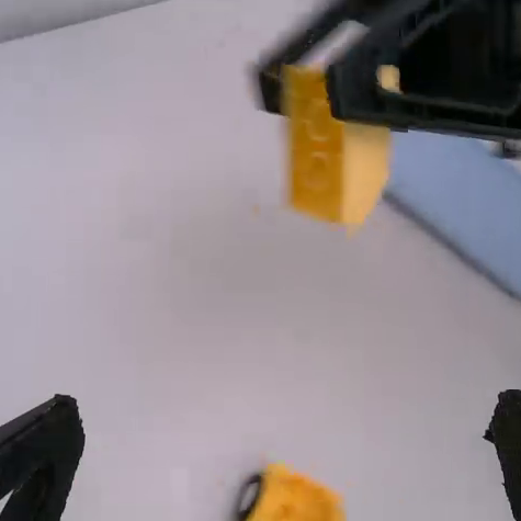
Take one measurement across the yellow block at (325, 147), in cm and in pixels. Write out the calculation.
Real span: about 3.7 cm
Opposite edges: (287, 150), (390, 142)
Span in pixels = sqrt((390 - 287)^2 + (150 - 142)^2) = 103 px
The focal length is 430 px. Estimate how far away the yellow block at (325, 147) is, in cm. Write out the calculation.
Distance = focal length * real span / span in pixels = 430 * 3.7 / 103 = 15.4 cm
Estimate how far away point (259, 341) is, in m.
0.319
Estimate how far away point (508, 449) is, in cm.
8.9
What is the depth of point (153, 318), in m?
0.294
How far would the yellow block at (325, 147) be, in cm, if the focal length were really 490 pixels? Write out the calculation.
Distance = focal length * real span / span in pixels = 490 * 3.7 / 103 = 17.6 cm
